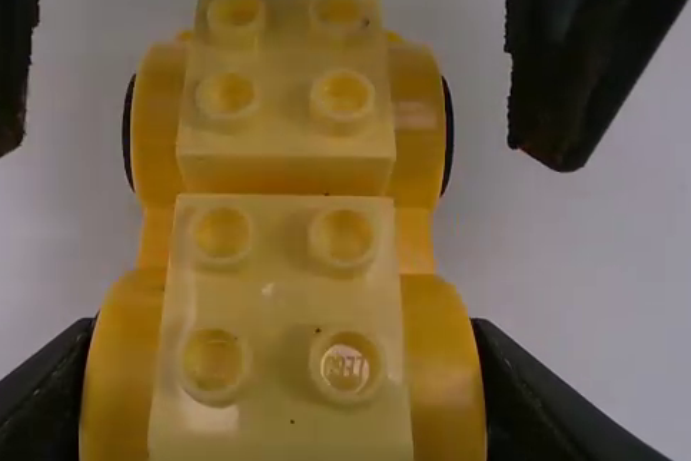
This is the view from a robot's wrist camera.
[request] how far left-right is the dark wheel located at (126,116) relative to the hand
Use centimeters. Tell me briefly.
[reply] Maybe 2.7 centimetres to the left.
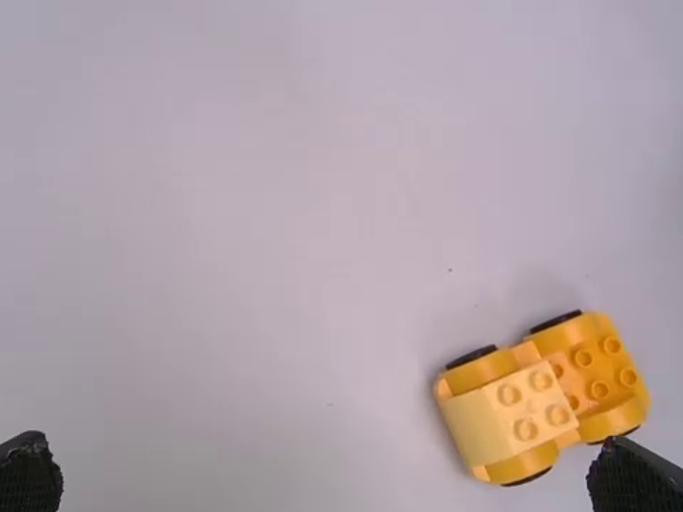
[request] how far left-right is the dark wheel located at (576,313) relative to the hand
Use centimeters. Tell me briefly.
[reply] Maybe 12.8 centimetres to the right.
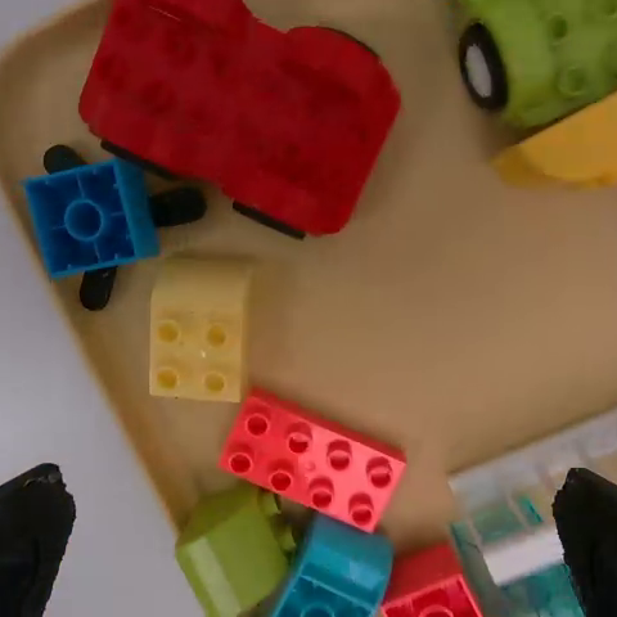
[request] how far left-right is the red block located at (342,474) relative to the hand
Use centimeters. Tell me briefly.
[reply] Maybe 1.2 centimetres to the right.
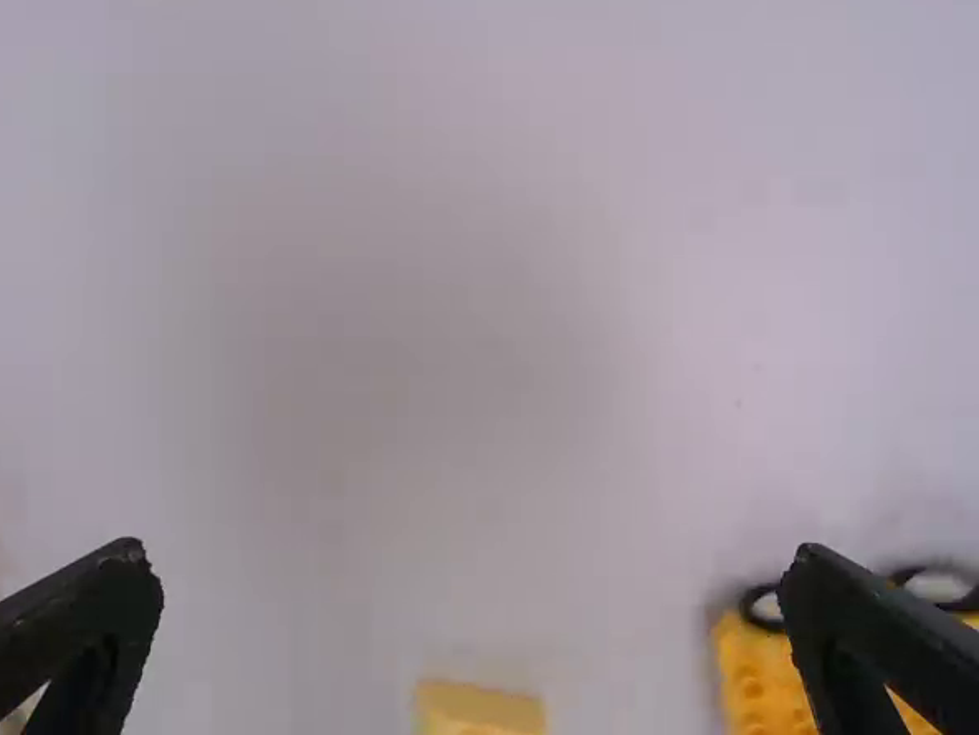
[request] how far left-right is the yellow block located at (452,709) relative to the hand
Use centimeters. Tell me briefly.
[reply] Maybe 0.5 centimetres to the left.
